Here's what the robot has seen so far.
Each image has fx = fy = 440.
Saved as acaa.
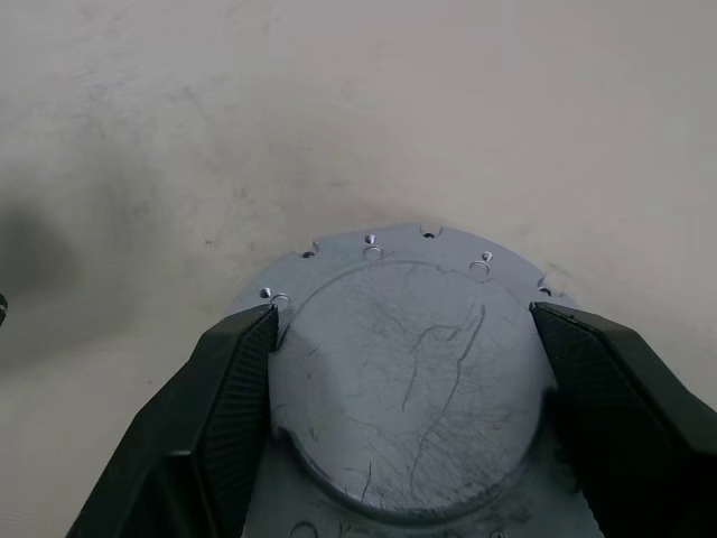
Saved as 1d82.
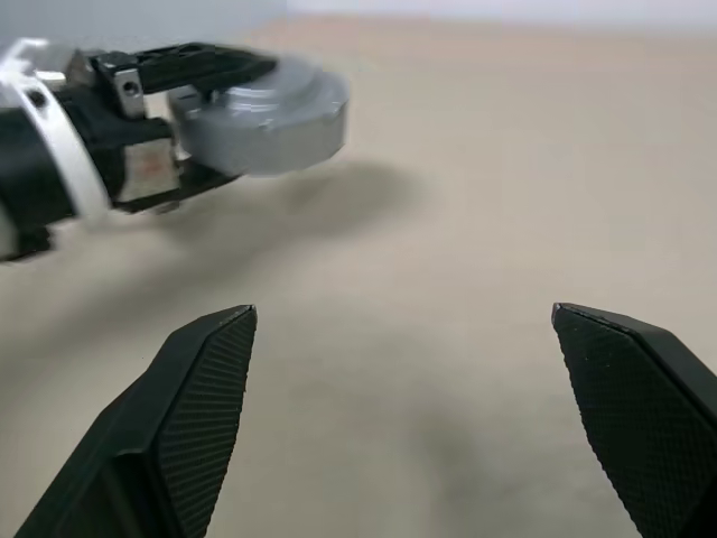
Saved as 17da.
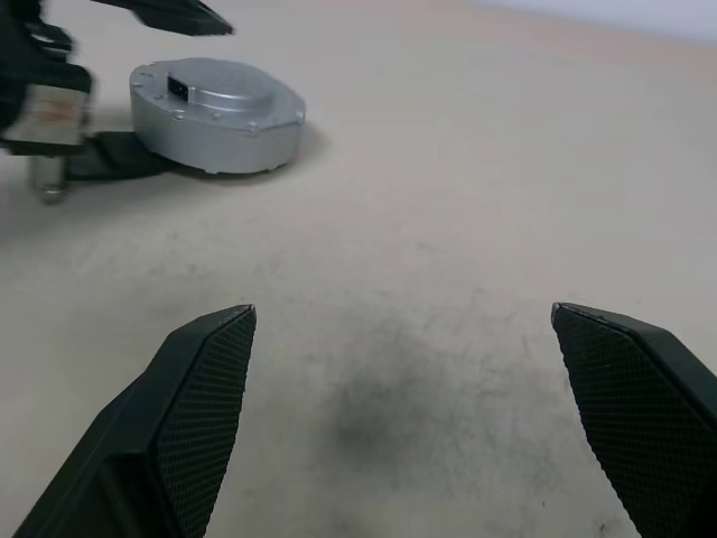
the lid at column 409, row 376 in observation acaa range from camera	0.09 m
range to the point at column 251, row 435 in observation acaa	0.08 m
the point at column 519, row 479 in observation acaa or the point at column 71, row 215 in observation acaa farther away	the point at column 71, row 215 in observation acaa
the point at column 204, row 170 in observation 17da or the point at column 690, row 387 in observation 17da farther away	the point at column 204, row 170 in observation 17da
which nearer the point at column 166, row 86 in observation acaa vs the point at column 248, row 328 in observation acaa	the point at column 248, row 328 in observation acaa
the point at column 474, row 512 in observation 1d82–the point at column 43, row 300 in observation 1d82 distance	0.25 m
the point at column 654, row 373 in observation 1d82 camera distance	0.07 m
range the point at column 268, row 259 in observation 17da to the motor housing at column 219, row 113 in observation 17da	0.08 m
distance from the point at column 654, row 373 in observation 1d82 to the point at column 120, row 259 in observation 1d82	0.28 m
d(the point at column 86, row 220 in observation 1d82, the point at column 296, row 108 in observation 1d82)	0.11 m
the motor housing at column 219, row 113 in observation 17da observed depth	0.21 m
